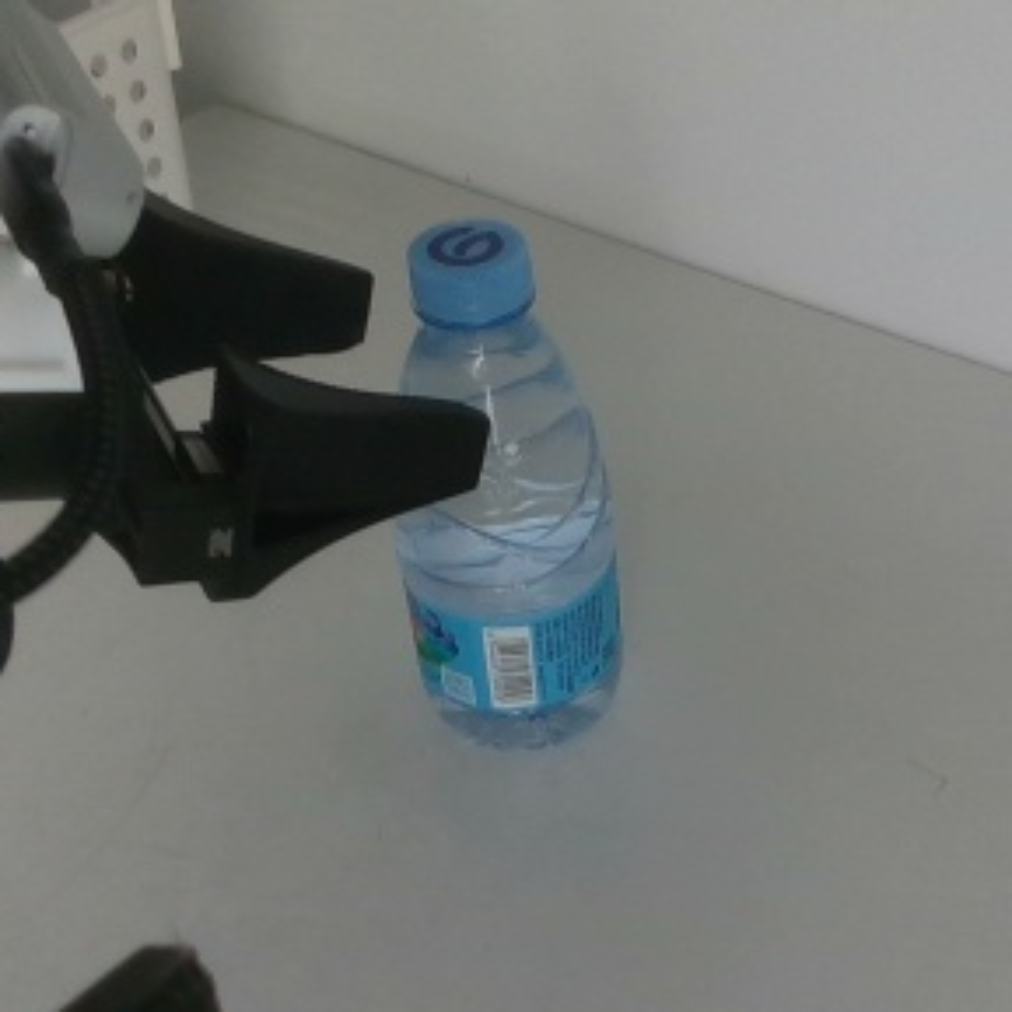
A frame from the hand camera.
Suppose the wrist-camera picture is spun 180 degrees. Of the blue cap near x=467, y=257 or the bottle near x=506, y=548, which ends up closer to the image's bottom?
the blue cap

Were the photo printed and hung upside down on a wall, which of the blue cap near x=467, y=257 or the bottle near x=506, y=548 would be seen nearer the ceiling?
the bottle

